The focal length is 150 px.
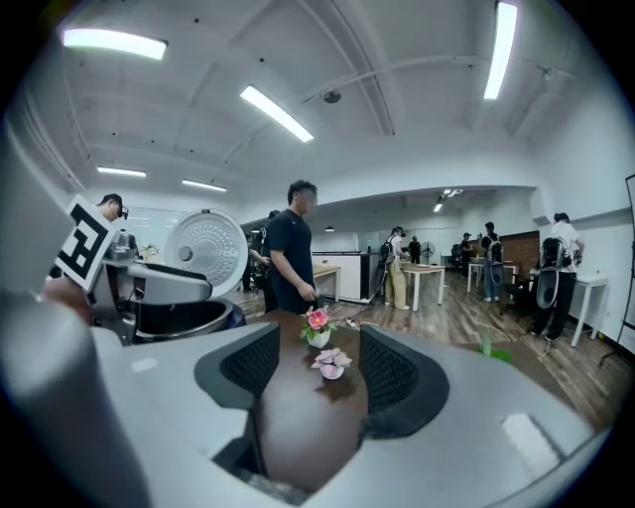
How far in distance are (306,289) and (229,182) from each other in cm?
541.9

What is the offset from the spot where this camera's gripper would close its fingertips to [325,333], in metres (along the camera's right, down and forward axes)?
(0.025, 0.233, 0.380)

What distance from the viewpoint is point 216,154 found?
3102mm

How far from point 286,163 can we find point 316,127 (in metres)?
1.600

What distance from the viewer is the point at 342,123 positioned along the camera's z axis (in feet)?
7.647

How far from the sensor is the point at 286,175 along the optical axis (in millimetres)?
3824

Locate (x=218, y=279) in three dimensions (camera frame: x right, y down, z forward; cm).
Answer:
(-29.6, 7.9, 38.3)

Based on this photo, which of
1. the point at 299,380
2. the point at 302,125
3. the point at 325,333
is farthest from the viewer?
the point at 302,125

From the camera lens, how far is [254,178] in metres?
4.524

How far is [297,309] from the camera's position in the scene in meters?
1.036

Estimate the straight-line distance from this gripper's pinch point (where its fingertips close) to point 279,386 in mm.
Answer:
369

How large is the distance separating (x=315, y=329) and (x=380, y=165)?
3016mm

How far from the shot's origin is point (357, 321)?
2.003m

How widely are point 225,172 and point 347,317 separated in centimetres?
515.9

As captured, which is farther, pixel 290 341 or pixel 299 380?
pixel 290 341

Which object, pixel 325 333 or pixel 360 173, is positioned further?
pixel 360 173

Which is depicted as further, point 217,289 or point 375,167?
point 375,167

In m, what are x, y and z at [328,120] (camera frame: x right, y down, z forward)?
(0.154, -2.474, 2.283)

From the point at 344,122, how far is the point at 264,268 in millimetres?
2962

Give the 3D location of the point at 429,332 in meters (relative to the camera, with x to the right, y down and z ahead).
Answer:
(1.368, 1.021, 1.517)

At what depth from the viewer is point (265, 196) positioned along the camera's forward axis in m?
4.360

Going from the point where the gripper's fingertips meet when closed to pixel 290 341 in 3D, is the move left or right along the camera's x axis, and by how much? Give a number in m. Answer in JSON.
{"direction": "left", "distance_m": 0.109}

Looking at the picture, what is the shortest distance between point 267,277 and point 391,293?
2194 millimetres

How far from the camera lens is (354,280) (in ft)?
9.213

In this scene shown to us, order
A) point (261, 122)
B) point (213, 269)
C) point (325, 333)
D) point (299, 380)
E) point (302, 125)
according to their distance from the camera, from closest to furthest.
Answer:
1. point (299, 380)
2. point (213, 269)
3. point (325, 333)
4. point (302, 125)
5. point (261, 122)

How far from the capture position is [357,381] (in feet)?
1.041

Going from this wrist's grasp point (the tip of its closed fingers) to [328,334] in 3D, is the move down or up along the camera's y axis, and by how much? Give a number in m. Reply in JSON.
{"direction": "down", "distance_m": 0.248}
